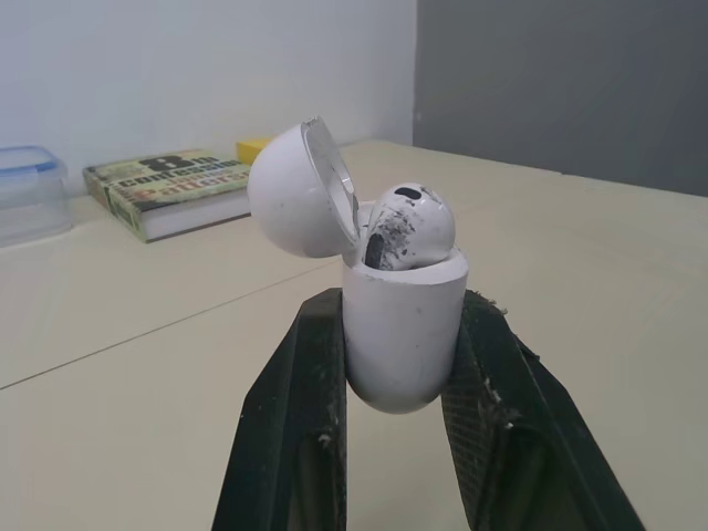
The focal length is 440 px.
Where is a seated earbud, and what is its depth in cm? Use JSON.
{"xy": [410, 227], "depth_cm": 6.7}
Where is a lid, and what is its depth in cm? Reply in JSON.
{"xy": [299, 190], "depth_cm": 6.4}
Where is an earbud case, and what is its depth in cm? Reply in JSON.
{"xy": [403, 333], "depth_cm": 6.8}
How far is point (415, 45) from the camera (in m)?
0.843
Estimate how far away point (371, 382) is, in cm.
7.3
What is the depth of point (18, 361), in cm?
25.4
